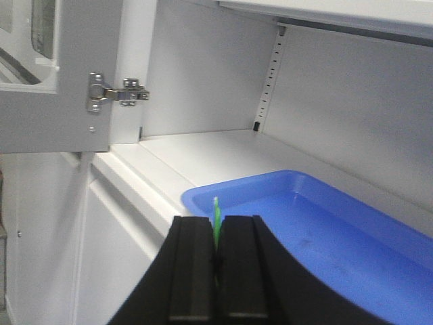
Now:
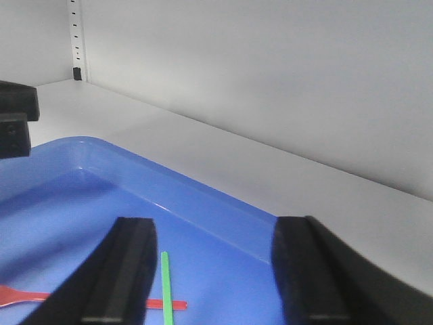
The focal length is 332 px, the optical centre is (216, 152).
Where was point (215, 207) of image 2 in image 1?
[404, 235]
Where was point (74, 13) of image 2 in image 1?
[268, 85]
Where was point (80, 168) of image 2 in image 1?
[297, 192]
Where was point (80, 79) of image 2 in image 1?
[257, 130]
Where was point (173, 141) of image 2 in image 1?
[344, 188]
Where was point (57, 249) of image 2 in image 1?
[307, 233]
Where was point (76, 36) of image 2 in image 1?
[264, 101]
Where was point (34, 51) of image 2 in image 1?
[238, 107]
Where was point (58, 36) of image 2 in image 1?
[253, 99]
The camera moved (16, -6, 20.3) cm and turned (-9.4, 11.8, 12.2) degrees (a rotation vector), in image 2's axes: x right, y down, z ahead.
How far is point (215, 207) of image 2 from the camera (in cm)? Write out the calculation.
Match in image 1: (404, 235)
Lens distortion: small
Without the rotation = (404, 235) rotated by (9.4, -11.8, -12.2) degrees = (326, 144)
Disparity in x = 326 - 215 = 111 px
Pixels from centre = 326 - 216 = 110 px
Depth = (focal length · move right - pixels from centre · move ahead) / disparity = (332 · 16 - 110 · 20.3) / 111 = (5312 - 2233) / 111 = 3079 / 111 = 27.7 cm
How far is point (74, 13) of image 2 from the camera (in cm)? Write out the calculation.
Match in image 1: (268, 85)
Lens distortion: small
Without the rotation = (268, 85) rotated by (9.4, -11.8, -12.2) degrees = (178, 24)
Disparity in x = 178 - 74 = 104 px
Pixels from centre = 178 - 216 = -38 px
Depth = (focal length · move right - pixels from centre · move ahead) / disparity = (332 · 16 - (-38) · 20.3) / 104 = (5312 - (-771.4)) / 104 = 6083.4 / 104 = 58.5 cm
